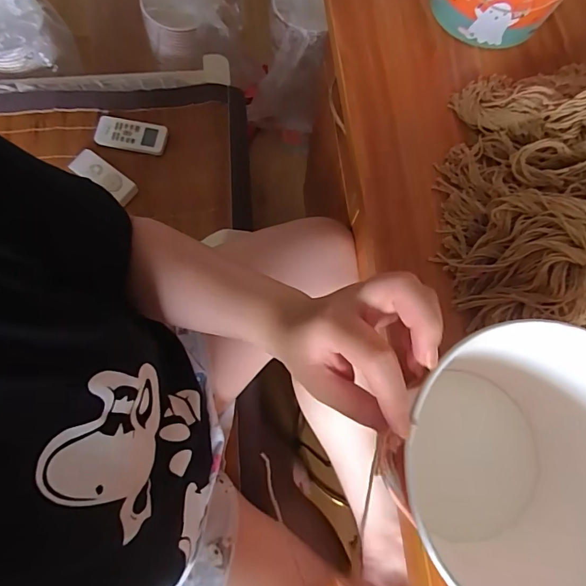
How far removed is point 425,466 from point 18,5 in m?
1.038

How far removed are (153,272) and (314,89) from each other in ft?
2.290

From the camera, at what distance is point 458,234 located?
410mm

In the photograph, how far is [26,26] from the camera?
0.757 meters

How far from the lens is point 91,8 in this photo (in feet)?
4.194

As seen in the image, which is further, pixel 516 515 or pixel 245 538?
pixel 245 538

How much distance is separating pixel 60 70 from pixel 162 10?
247mm

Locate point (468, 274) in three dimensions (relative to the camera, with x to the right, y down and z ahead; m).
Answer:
(0.158, -0.017, 0.392)

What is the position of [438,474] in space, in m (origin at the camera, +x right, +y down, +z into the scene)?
(0.123, 0.154, 0.370)

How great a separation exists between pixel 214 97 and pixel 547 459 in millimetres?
748

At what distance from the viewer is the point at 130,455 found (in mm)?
313

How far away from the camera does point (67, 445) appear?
26.9cm

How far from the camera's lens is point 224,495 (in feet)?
1.906

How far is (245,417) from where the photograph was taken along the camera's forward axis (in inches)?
31.10

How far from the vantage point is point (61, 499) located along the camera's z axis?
0.860 feet

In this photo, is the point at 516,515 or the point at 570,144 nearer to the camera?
the point at 516,515

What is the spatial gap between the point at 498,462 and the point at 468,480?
0.093 ft

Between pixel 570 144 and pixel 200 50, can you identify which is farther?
pixel 200 50

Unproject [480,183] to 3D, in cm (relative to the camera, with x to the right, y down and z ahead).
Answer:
(18.1, -10.6, 41.8)

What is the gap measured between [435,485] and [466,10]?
465 millimetres

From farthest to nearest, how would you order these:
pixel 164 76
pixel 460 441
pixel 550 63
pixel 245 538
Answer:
pixel 164 76 > pixel 245 538 > pixel 550 63 > pixel 460 441

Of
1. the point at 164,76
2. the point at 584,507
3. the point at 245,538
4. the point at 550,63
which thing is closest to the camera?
the point at 584,507

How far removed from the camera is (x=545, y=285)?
348mm
